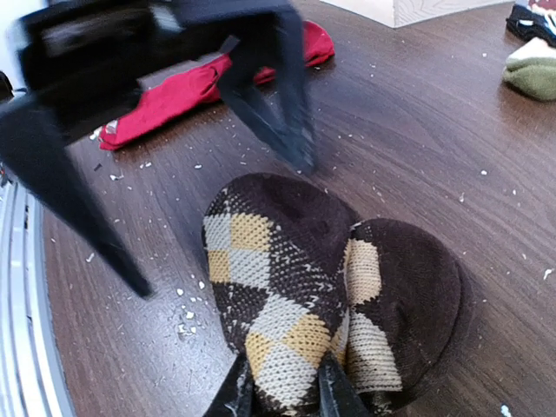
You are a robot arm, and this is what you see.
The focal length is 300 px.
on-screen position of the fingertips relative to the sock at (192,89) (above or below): Below
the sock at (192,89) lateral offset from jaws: 0.081 metres left
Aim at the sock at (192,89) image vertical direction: Up
